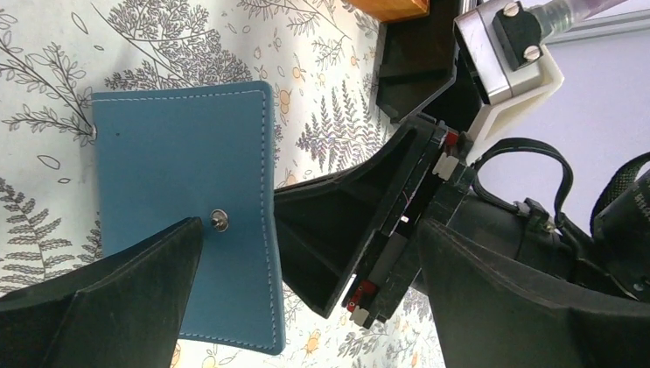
| the spot at (340, 259) z distance from camera | 6.9 inches |
| depth to the spot at (396, 339) | 17.7 inches |
| which farther the spot at (57, 336) vs the spot at (540, 101) | The spot at (540, 101) |
| the spot at (419, 6) range from camera | 13.6 inches |
| lens-to-spot at (45, 314) distance | 2.5 inches |
| the spot at (279, 138) depth estimate | 10.3 inches |
